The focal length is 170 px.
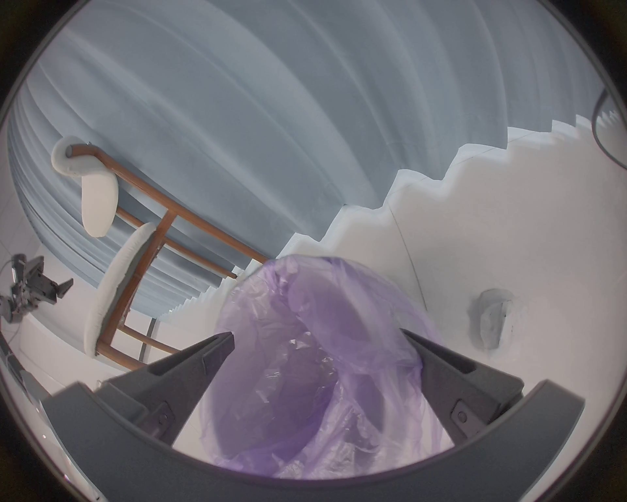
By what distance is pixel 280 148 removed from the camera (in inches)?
12.92

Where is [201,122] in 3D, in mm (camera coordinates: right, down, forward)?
(-206, -238, 232)

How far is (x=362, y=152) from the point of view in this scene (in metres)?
0.315

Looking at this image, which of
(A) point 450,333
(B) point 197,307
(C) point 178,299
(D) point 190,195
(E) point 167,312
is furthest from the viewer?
(E) point 167,312

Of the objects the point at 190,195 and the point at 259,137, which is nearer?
the point at 259,137

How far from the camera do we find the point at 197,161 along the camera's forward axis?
0.349 meters

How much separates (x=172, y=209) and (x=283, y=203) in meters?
0.289

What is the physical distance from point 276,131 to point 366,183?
22.9 centimetres

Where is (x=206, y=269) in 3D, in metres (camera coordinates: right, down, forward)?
(-0.507, 0.089, 0.724)

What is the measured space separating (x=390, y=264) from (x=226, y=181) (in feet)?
1.496

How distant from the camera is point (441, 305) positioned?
0.245m

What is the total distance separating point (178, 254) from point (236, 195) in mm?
462

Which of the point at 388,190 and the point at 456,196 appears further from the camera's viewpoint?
the point at 388,190

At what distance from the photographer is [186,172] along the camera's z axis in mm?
344

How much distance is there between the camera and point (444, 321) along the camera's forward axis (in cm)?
22.8

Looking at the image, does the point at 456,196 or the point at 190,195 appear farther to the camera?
the point at 190,195

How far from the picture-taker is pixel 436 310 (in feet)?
0.805

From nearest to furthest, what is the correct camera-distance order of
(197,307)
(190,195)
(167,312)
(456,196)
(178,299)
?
(456,196), (190,195), (197,307), (178,299), (167,312)

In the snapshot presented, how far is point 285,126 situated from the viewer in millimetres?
313

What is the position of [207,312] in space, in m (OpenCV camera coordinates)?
(-0.586, 0.343, 0.816)

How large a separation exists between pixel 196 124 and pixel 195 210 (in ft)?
0.747

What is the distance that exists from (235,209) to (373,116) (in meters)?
0.423

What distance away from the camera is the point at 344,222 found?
48.2 cm
